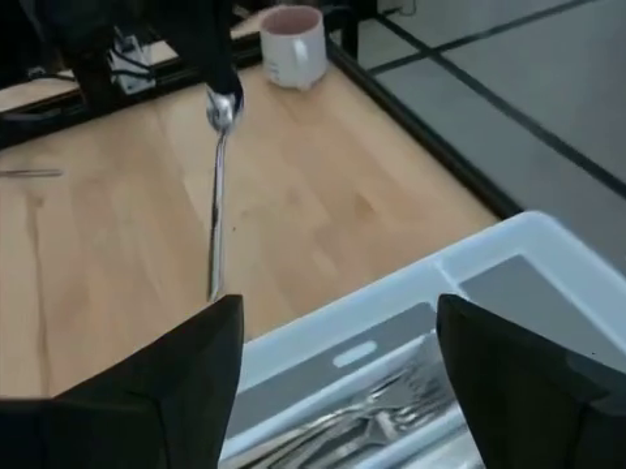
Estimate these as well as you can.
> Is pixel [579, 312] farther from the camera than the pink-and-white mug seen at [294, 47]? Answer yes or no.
no
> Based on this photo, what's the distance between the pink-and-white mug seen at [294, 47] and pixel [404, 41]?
around 2.095 metres
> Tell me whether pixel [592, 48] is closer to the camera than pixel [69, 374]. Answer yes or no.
no
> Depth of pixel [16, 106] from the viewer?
around 0.675 metres
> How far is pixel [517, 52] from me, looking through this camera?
around 2.270 metres
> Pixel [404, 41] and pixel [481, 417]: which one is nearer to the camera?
pixel [481, 417]
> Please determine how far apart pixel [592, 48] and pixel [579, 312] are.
around 2.459 metres
